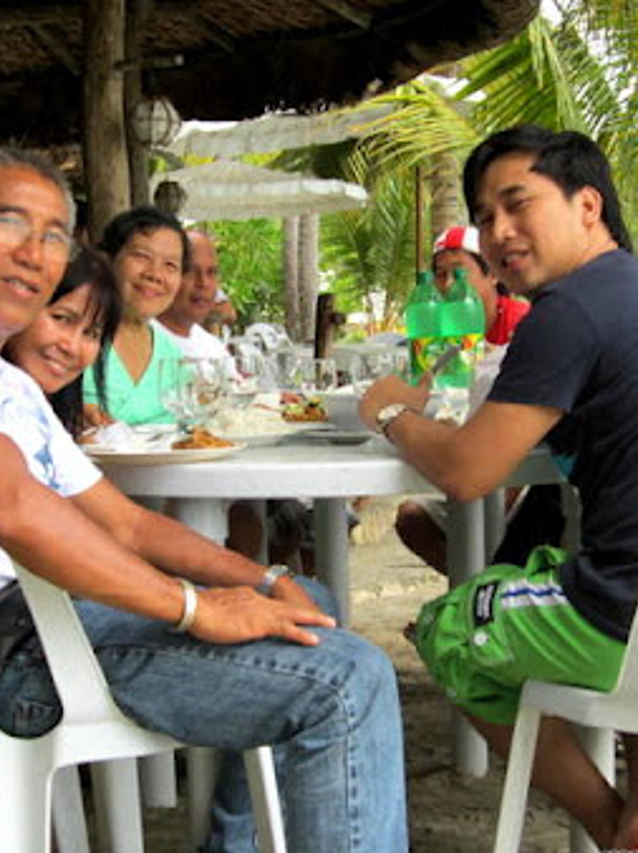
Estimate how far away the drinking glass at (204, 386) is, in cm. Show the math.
Edge pixels: (204, 357), (204, 424)
Actual span ≈ 14.2 cm
Span in pixels = 424 - 357 = 67 px
Focal length ≈ 1350 px
Distance = focal length × actual span / span in pixels = 1350 × 14.2 / 67 = 286.1 cm
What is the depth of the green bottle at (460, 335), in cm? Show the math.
Edge pixels: (463, 268), (458, 388)
Actual span ≈ 37.6 cm
Span in pixels = √((463 - 458)² + (388 - 268)²) = 120 px
Distance = focal length × actual span / span in pixels = 1350 × 37.6 / 120 = 423.0 cm
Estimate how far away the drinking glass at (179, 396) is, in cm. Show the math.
Edge pixels: (180, 356), (181, 428)
Actual span ≈ 15.4 cm
Span in pixels = √((181 - 180)² + (428 - 356)²) = 72 px
Distance = focal length × actual span / span in pixels = 1350 × 15.4 / 72 = 288.8 cm
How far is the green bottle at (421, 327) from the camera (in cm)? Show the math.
Edge pixels: (423, 272), (418, 383)
Actual span ≈ 35.1 cm
Span in pixels = √((423 - 418)² + (383 - 272)²) = 111 px
Distance = focal length × actual span / span in pixels = 1350 × 35.1 / 111 = 426.9 cm
